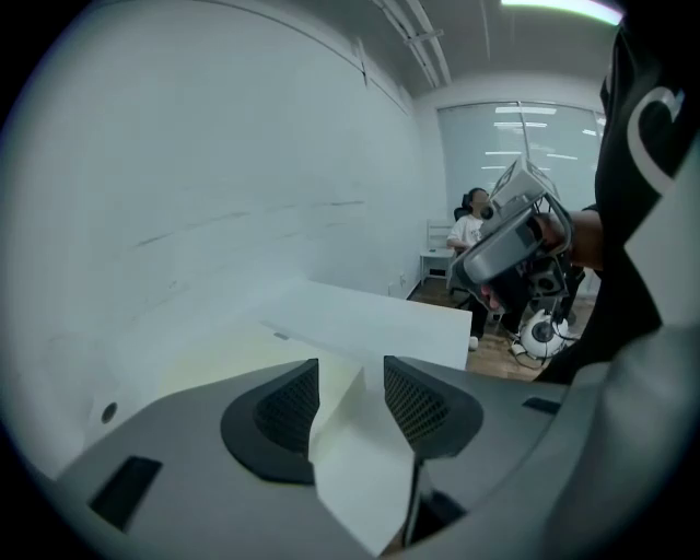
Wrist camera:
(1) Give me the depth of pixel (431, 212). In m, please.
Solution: 2.142 m
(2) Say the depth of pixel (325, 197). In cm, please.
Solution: 72.1 cm
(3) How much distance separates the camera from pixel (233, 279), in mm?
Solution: 460 mm
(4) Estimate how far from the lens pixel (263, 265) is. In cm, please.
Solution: 53.7 cm
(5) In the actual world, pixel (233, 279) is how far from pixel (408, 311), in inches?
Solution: 21.0 in
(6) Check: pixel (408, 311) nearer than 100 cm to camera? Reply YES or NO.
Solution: YES
